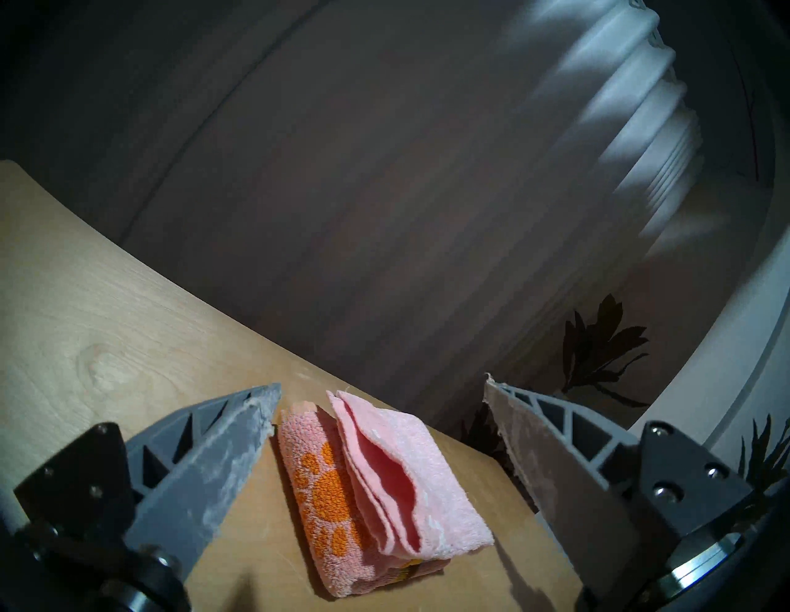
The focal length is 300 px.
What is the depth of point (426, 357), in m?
1.261
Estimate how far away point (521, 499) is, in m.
0.721
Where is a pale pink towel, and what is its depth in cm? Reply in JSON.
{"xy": [418, 513], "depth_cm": 21.3}
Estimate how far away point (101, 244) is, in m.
0.284
